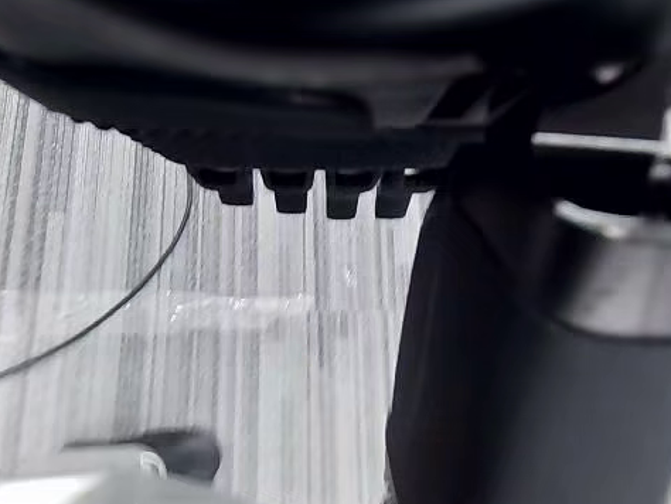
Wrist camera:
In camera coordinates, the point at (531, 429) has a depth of 0.044 m.
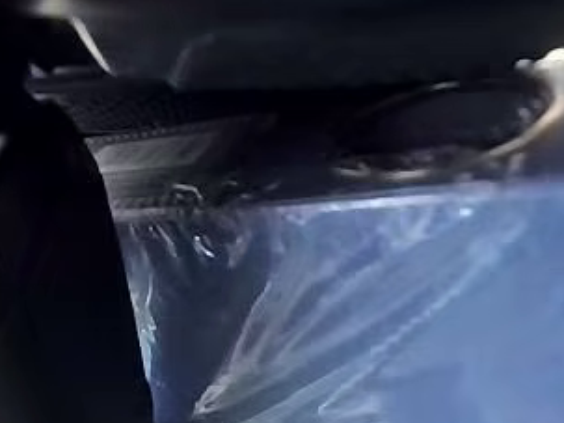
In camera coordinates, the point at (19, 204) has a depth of 0.054 m.
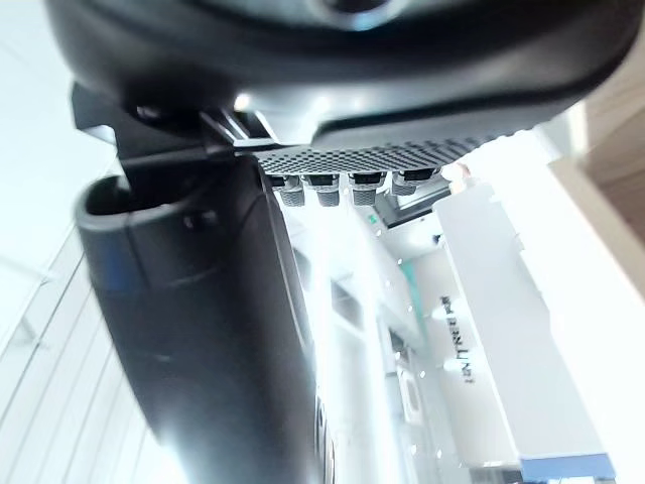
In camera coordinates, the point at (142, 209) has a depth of 0.051 m.
